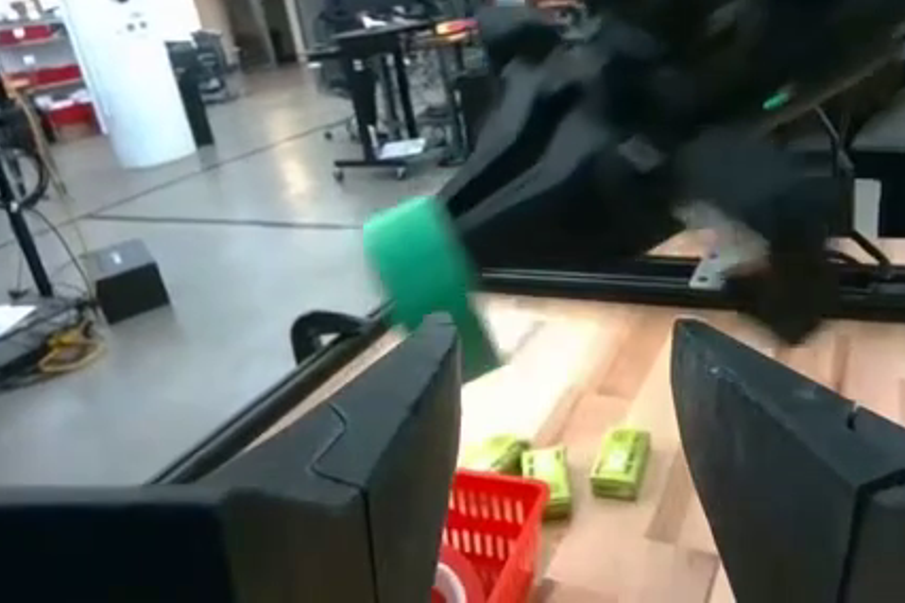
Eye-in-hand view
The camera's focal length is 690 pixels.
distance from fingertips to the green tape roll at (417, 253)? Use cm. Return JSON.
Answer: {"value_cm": 11.3}
